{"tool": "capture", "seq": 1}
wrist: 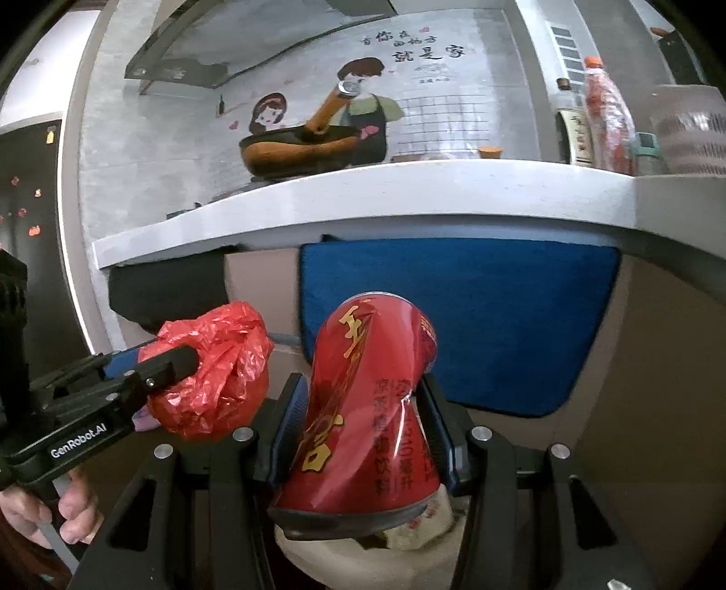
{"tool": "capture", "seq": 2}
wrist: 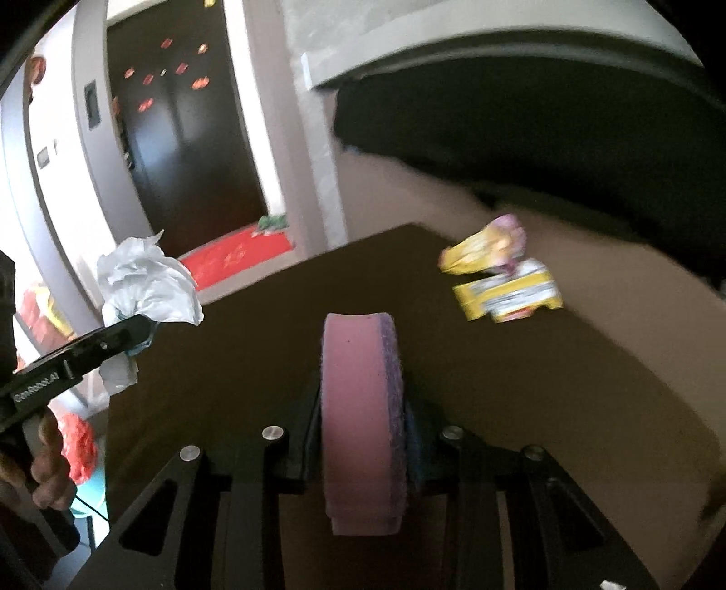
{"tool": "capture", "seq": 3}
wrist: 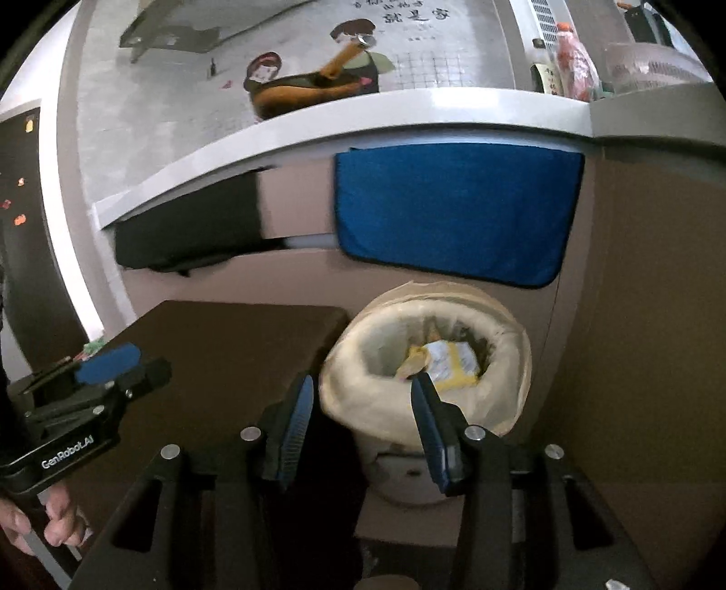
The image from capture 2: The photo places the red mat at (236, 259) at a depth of 160.4 cm.
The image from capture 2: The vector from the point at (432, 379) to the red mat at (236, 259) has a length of 166.0 cm.
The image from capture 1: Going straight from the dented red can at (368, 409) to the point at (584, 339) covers 28.6 cm.
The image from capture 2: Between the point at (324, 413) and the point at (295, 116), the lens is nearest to the point at (324, 413).
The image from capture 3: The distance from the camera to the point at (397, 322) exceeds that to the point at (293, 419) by 33.7 cm.
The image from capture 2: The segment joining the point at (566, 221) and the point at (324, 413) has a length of 27.6 cm.
